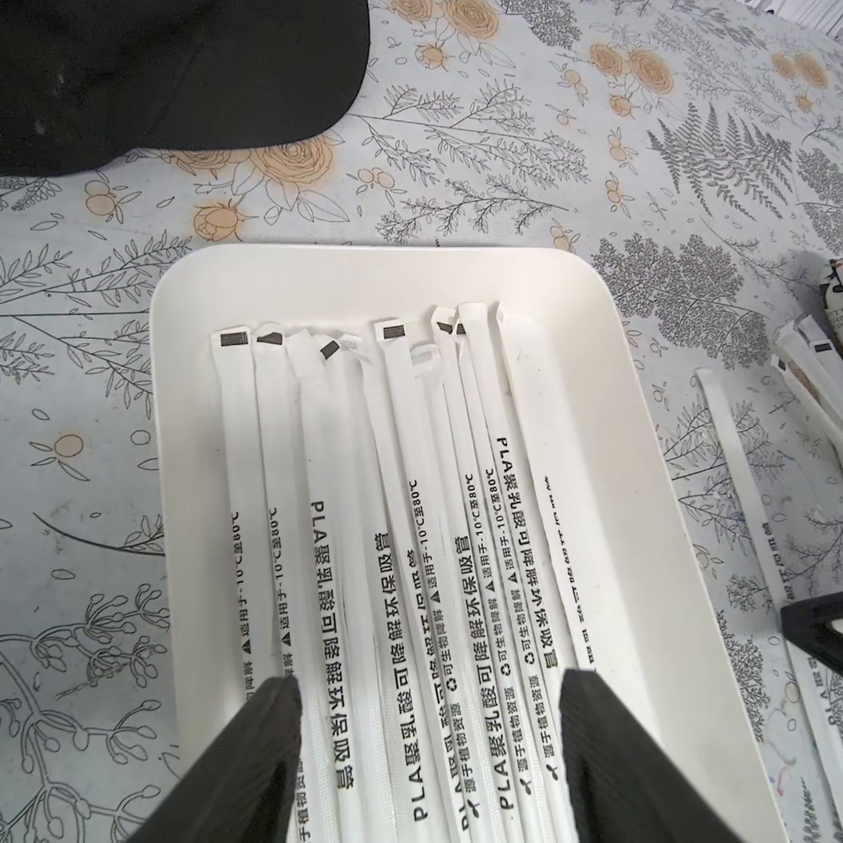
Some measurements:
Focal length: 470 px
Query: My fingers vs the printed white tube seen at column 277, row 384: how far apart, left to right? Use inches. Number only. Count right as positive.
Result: -2.3
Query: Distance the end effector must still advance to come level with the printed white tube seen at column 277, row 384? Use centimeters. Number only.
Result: 11.3
